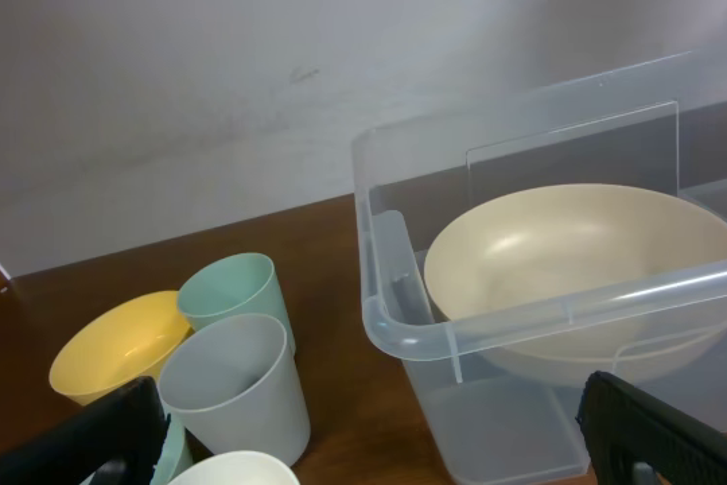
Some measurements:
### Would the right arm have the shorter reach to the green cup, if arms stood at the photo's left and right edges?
no

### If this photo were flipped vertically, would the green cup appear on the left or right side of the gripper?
left

